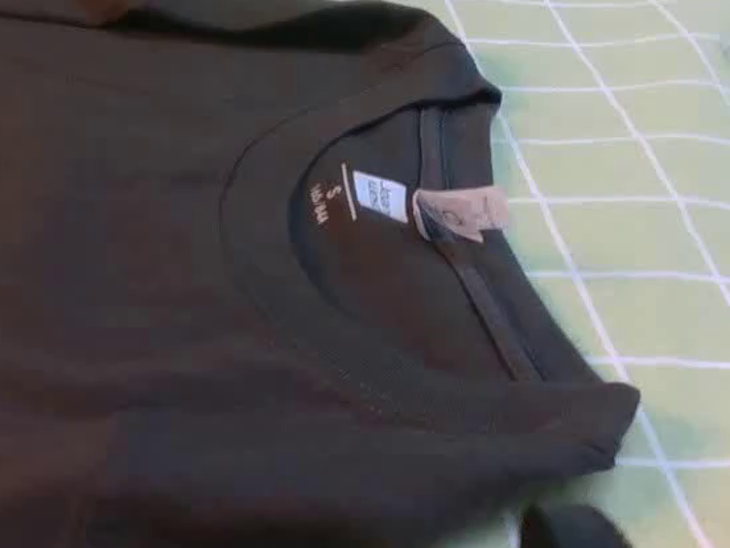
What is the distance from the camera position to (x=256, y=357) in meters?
0.334

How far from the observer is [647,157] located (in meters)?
0.460

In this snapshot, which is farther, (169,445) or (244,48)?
(244,48)

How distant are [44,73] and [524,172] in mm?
179

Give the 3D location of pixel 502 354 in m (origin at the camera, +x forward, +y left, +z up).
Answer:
(0.354, -0.040, -0.024)

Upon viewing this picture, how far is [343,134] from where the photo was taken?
0.430 m

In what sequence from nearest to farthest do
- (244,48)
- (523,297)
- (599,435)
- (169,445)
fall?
(169,445) → (599,435) → (523,297) → (244,48)

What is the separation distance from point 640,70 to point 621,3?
0.202 feet

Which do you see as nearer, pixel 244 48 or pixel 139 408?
pixel 139 408

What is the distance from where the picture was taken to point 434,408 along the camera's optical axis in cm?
33.1

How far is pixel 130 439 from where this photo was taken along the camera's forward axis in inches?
11.36

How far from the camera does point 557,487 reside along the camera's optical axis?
1.050 ft

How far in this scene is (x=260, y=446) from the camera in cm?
30.1

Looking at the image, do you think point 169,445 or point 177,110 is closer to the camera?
point 169,445

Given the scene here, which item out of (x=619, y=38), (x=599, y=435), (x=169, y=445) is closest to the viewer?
(x=169, y=445)

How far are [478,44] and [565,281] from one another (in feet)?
0.513

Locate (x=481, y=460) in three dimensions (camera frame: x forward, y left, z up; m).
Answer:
(0.313, -0.030, -0.048)

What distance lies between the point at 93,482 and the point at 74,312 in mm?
71

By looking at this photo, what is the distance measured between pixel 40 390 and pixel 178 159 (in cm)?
12.0

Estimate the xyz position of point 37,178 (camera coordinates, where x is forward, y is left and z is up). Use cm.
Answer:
(38.0, 10.6, 3.1)

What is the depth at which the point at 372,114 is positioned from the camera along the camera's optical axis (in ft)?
1.450

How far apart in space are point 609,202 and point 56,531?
24.1 cm

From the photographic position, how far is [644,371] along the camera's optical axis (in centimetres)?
36.4
